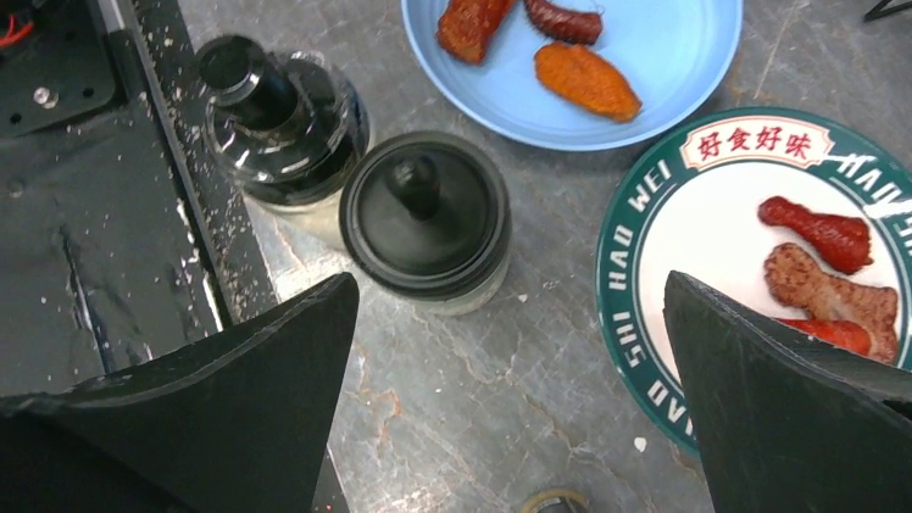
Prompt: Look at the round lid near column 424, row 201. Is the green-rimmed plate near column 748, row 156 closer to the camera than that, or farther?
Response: Farther

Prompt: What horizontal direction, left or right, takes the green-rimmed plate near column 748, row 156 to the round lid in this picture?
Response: Left

